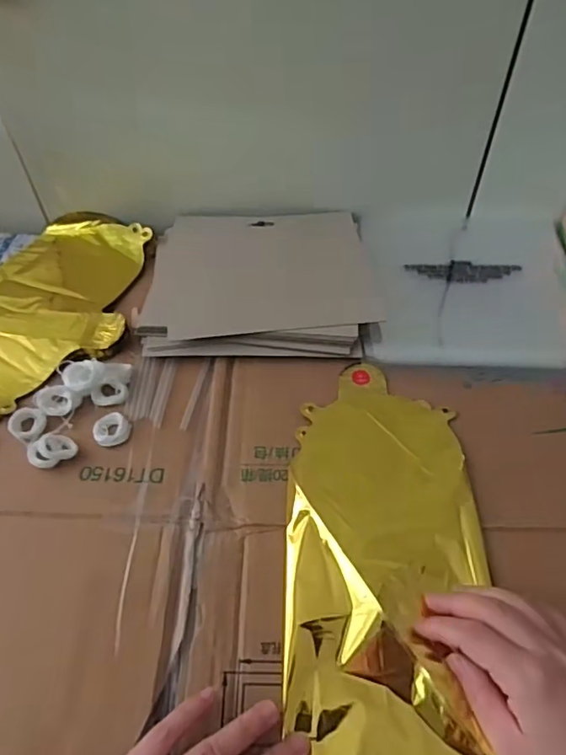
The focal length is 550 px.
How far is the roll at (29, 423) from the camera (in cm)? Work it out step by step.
Edges: (7, 425), (46, 425)
Actual size ≈ 3.1 cm
Apparent size = 46 − 7 = 39 px
Depth = focal length × actual size / apparent size = 550 × 3.1 / 39 = 43.7 cm
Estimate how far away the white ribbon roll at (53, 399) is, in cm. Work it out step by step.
Edges: (34, 401), (72, 401)
Actual size ≈ 3.1 cm
Apparent size = 72 − 34 = 38 px
Depth = focal length × actual size / apparent size = 550 × 3.1 / 38 = 44.9 cm
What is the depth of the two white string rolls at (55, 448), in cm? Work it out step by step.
Edges: (28, 461), (72, 440)
Actual size ≈ 3.8 cm
Apparent size = √((72 − 28)² + (461 − 440)²) = 49 px
Depth = focal length × actual size / apparent size = 550 × 3.8 / 49 = 42.7 cm
